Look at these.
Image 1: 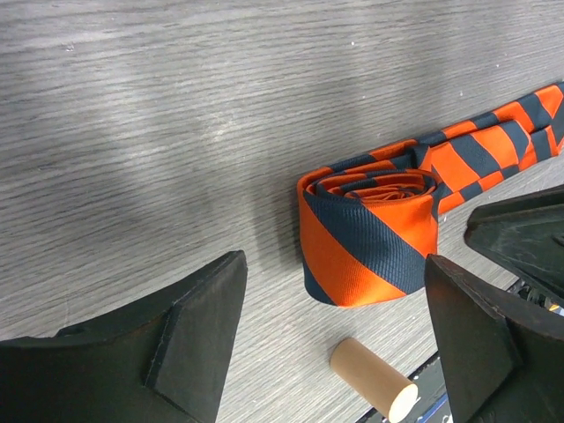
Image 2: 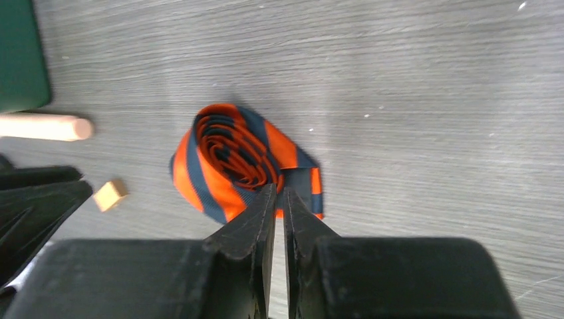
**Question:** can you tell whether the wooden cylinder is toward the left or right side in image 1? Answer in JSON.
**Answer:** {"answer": "right"}

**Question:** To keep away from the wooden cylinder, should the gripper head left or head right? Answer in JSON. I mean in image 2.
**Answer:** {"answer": "right"}

